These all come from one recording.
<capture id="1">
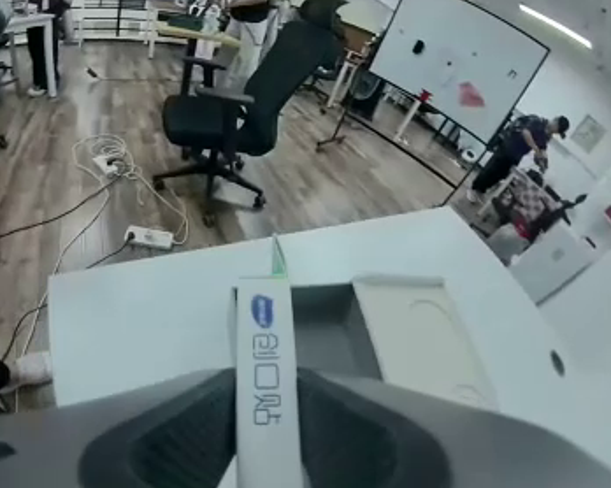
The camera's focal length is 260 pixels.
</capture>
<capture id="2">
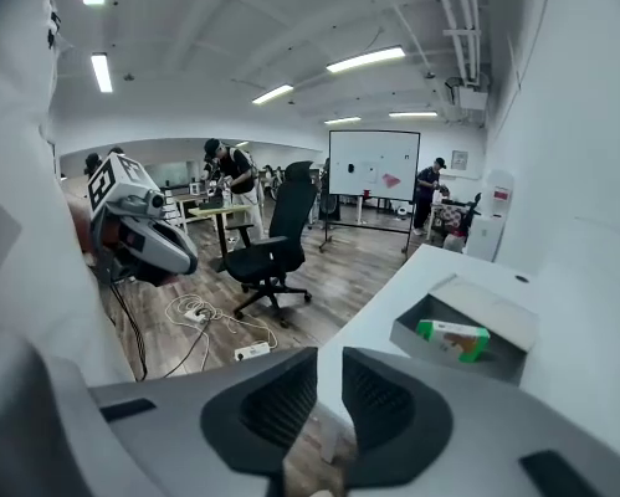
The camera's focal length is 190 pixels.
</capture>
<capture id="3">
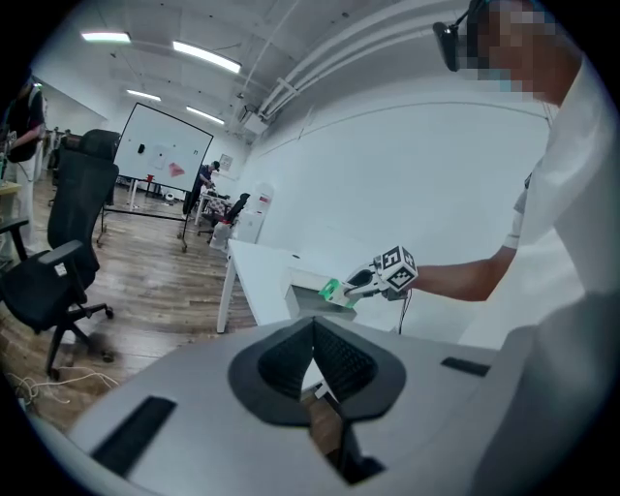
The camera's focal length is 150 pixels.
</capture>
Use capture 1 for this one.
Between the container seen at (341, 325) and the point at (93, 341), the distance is 25.8 cm.
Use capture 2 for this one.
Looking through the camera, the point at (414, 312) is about 33.7 cm away.
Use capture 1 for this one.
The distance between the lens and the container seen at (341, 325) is 29.9 cm.
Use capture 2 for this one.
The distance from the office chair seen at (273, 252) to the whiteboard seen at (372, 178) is 181.8 cm.
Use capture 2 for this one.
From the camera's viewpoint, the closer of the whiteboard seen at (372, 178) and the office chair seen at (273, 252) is the office chair.
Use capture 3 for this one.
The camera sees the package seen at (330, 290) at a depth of 38.8 cm.
